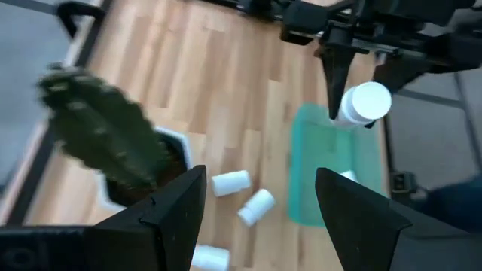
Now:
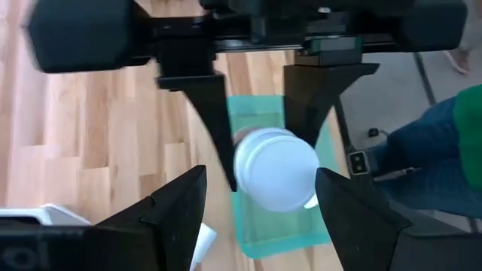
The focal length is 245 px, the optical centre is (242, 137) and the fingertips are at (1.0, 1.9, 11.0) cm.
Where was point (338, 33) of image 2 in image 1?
[416, 49]
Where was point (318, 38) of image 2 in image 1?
[403, 49]
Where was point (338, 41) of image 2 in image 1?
[413, 50]
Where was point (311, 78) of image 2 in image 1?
[393, 69]
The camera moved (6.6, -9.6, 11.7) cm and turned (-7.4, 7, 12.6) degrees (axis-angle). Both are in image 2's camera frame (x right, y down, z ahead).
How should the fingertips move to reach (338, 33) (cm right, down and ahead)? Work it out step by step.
In image 1: (416, 49)
Lens distortion: too large to triangulate
Estimated depth: about 12.3 cm
Right of the camera = (x - centre x) * depth / focal length = (338 - 242) * 12.3 / 245 = 4.8 cm
Down from the camera = (y - centre y) * depth / focal length = (33 - 137) * 12.3 / 245 = -5.2 cm
Offset = (right, down, depth) - fingertips = (4.8, -5.2, 12.3) - (1.0, 1.9, 11.0) = (3.8, -7.1, 1.3) cm
If I closed now, would that point be between the fingertips? no
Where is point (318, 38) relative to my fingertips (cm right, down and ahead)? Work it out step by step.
In image 1: (403, 49)
Lens distortion: small
With the camera's turn undone = (403, 49) rotated by (7.4, -7, -12.6) degrees = (346, -12)
Disparity in y = -12 - 38 = -50 px
Pixels from centre = -12 - 137 = -149 px
Depth = (focal length * move down - pixels from centre * move ahead) / disparity = (245 * (-9.6) - (-149) * 11.7) / (-50) = (-2352 - (-1743.3)) / (-50) = -608.7 / (-50) = 12.2 cm
Right of the camera = (x - centre x) * depth / focal length = (318 - 242) * 12.2 / 245 = 3.8 cm
Down from the camera = (y - centre y) * depth / focal length = (38 - 137) * 12.2 / 245 = -4.9 cm
Offset = (right, down, depth) - fingertips = (3.8, -4.9, 12.2) - (1.0, 1.9, 11.0) = (2.8, -6.8, 1.2) cm
If I closed now, would that point be between the fingertips? no
